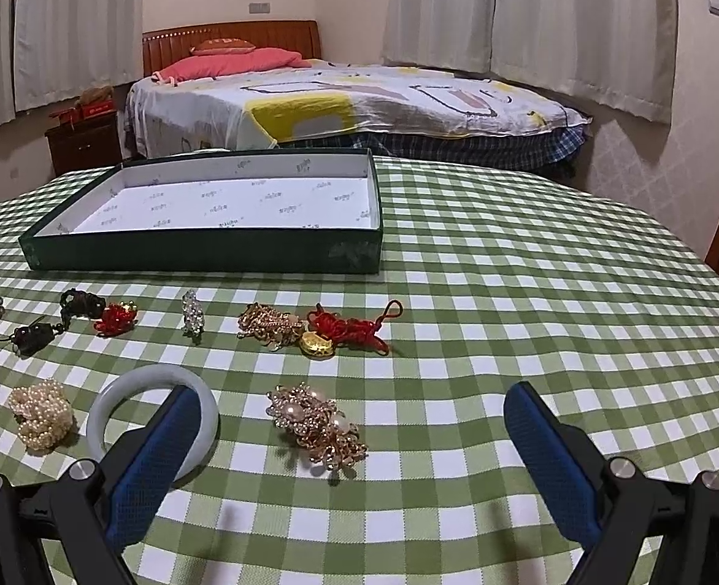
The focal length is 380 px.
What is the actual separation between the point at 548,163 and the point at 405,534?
56.61 inches

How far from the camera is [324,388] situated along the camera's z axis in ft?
0.602

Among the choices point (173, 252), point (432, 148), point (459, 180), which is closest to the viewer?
point (173, 252)

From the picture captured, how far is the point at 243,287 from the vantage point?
0.250 meters

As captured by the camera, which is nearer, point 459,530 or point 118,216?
point 459,530

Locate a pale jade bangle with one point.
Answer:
(141,387)

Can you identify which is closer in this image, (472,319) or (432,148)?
(472,319)

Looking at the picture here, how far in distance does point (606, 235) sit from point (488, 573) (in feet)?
1.243

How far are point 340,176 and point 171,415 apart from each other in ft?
1.248

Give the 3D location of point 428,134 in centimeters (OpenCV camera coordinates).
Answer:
(16.6, -37.6, 83.0)

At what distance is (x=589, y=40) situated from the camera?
106.5cm

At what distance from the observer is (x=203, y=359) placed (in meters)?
0.194

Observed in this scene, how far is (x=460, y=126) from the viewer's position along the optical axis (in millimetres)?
884

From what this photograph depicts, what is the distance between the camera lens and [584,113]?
1.303m

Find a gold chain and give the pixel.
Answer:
[270,328]

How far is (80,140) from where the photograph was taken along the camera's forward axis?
1598 millimetres

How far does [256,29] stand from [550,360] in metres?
2.962

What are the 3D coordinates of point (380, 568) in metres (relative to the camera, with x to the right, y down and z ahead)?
(0.008, 0.100, 0.109)

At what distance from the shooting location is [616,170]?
4.276ft
